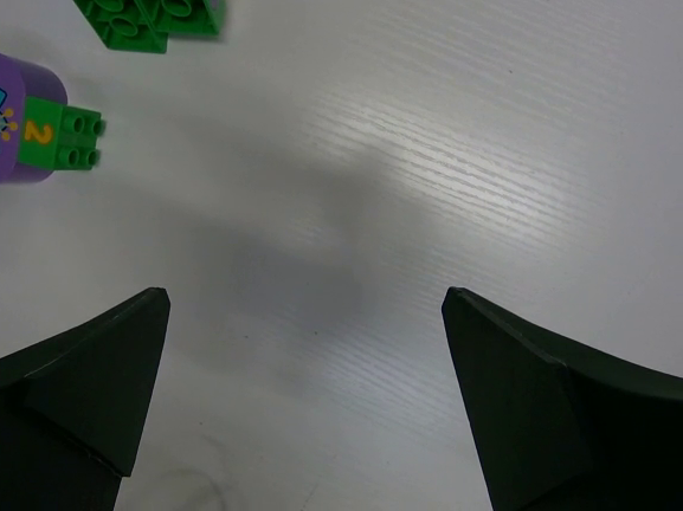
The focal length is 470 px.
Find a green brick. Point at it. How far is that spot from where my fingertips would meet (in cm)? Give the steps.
Where the fingertips would meet: at (304, 300), depth ≈ 14.9 cm
Green brick: at (60, 133), depth ≈ 21.7 cm
Ahead = object depth - fingertip depth = 21.7 - 14.9 = 6.8 cm
Right of the fingertips ≈ -11.5 cm
Down from the fingertips ≈ -6.8 cm
Straight-line distance = √(ahead² + right² + down²) = √(6.8² + (-11.5)² + (-6.8)²) = 15.0 cm
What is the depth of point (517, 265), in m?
0.228
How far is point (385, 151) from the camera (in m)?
0.228
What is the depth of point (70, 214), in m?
0.251
